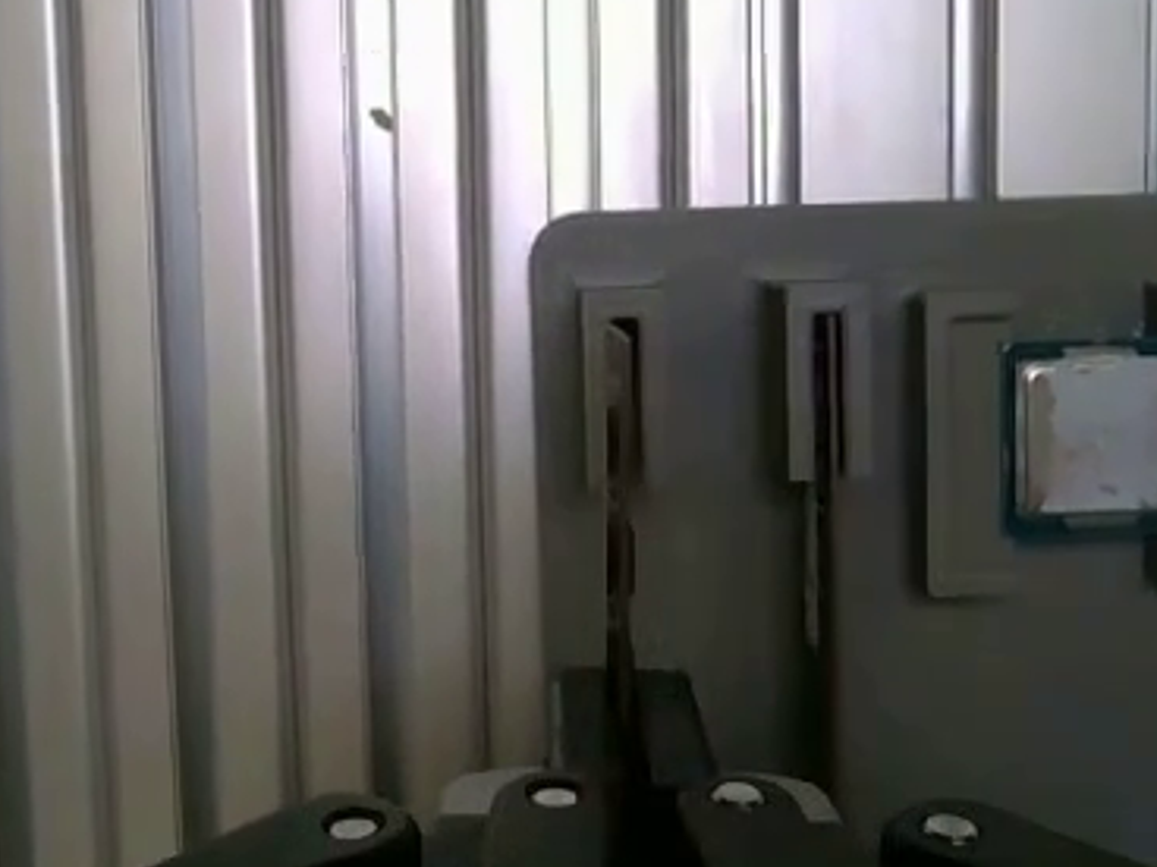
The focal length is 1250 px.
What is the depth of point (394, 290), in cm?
24.8
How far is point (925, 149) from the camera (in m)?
0.243
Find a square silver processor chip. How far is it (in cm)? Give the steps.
Position in the image: (1101, 409)
Endpoints: (1101, 347), (1101, 519)
Apparent size = 519 - 347 = 172 px
Real size ≈ 3.2 cm
Depth = focal length · real size / apparent size = 1250 · 3.2 / 172 = 23.3 cm
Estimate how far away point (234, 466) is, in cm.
25.1
